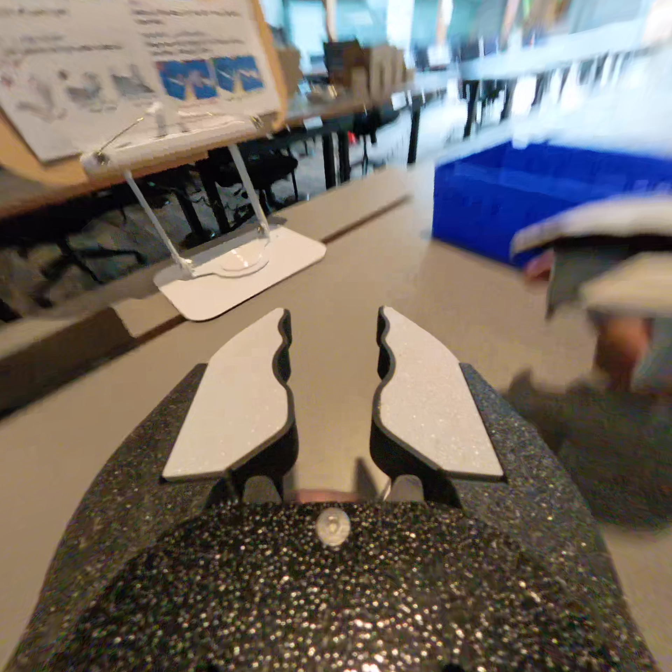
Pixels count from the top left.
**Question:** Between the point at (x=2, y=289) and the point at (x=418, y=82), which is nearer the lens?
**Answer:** the point at (x=2, y=289)

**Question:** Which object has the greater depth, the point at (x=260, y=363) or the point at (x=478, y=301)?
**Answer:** the point at (x=478, y=301)

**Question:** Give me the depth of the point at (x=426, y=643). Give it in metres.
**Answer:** 0.038 m

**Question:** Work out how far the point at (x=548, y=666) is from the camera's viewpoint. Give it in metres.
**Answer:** 0.037 m

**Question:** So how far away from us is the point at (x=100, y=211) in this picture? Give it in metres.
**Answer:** 1.385 m

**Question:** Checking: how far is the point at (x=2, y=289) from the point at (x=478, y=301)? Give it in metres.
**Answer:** 2.989 m

